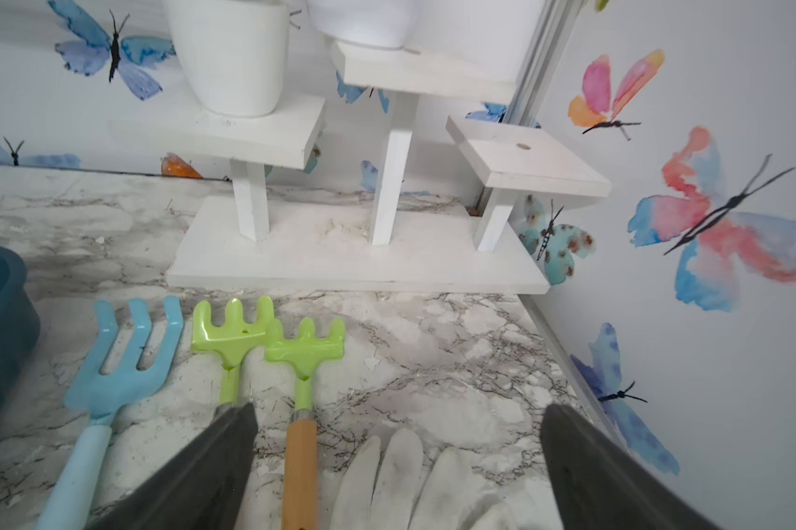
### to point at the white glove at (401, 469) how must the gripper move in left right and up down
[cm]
Roughly 0.8 cm to the right and 16.3 cm down.

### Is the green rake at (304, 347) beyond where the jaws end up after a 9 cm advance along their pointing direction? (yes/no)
Yes

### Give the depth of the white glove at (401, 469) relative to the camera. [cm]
Looks like 24.3 cm.

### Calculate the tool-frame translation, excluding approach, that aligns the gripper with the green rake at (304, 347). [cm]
The in-plane displacement from the gripper axis to the green rake at (304, 347) amounts to 8.2 cm to the left and 12.2 cm down.

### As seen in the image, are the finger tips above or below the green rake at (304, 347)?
In the image, the finger tips are below the green rake at (304, 347).

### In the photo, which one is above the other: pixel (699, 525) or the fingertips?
In the photo, the fingertips are above pixel (699, 525).

